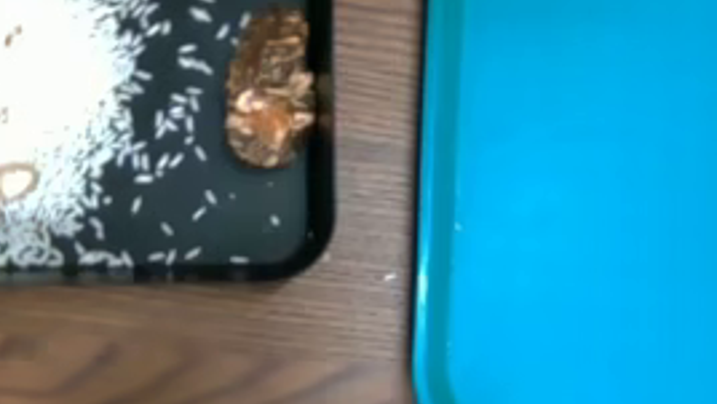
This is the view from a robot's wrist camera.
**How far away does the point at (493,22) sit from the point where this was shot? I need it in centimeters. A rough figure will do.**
37 centimeters

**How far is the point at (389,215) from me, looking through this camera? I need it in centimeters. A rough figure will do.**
36 centimeters

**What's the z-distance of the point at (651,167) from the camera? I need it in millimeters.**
363 millimeters

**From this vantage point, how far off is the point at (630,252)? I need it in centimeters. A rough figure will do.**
36 centimeters

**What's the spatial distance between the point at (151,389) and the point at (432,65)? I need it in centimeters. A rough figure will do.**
17 centimeters

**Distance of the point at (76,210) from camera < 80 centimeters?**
yes

